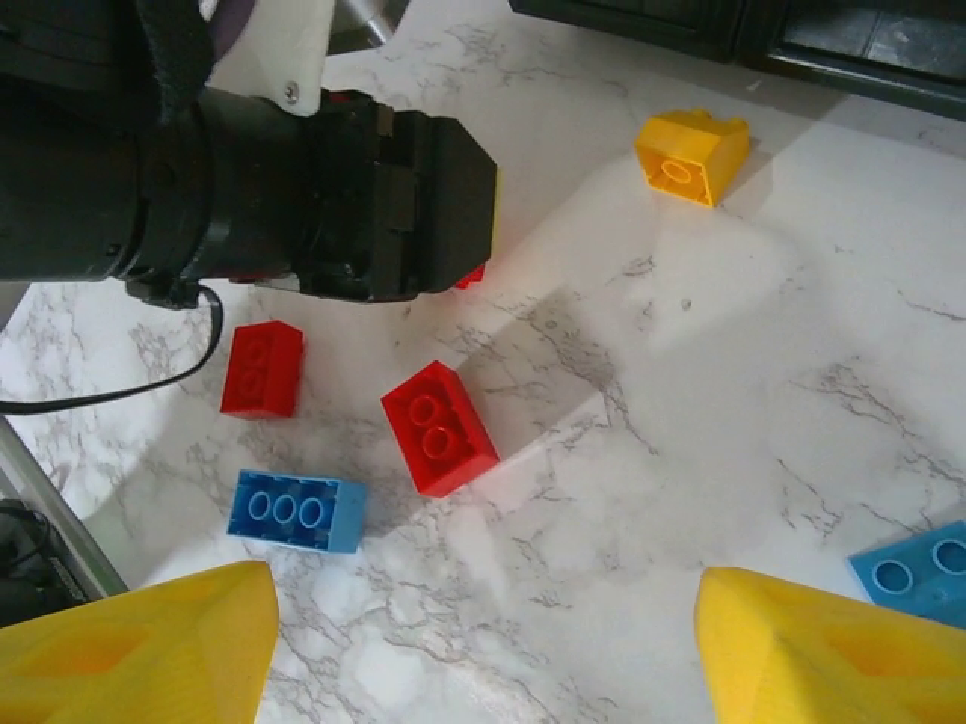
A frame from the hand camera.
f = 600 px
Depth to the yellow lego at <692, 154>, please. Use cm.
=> around 22.0 centimeters
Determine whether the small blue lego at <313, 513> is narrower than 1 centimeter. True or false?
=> false
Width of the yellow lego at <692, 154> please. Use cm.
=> around 4.3 centimeters
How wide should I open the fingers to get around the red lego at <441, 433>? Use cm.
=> around 3.5 centimeters
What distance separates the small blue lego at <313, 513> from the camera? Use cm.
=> around 26.7 centimeters
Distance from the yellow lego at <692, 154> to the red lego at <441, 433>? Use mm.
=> around 145 millimeters
